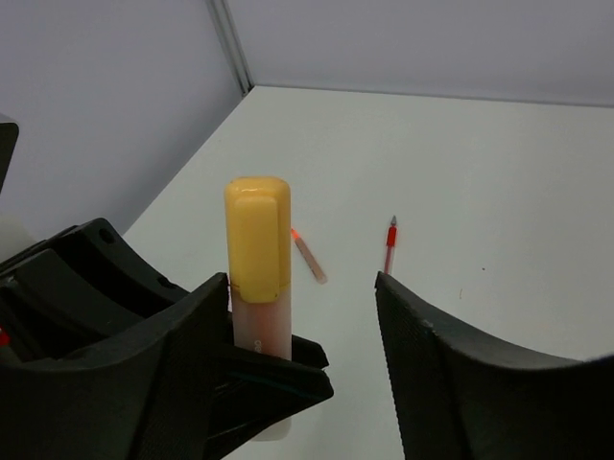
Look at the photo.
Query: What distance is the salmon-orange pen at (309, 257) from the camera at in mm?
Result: 509
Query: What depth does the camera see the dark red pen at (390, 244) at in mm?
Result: 494
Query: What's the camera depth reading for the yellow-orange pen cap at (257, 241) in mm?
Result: 130
